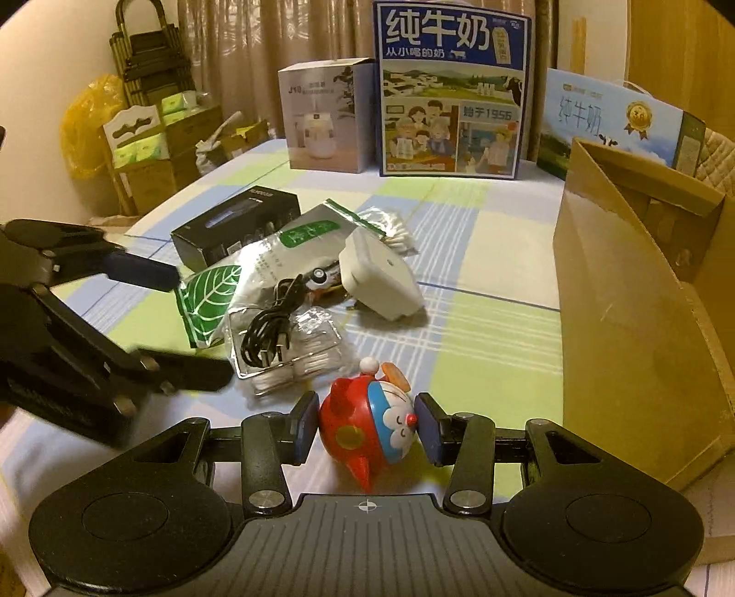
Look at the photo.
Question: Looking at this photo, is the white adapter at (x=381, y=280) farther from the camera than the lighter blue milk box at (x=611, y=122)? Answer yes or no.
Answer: No.

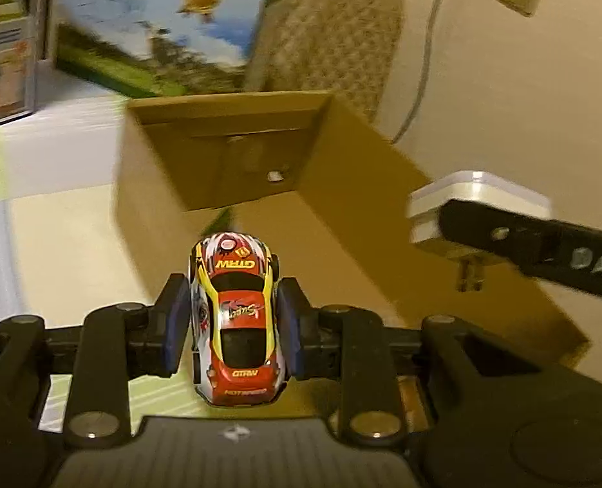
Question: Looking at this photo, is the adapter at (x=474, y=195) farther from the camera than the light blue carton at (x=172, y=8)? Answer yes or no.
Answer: No.

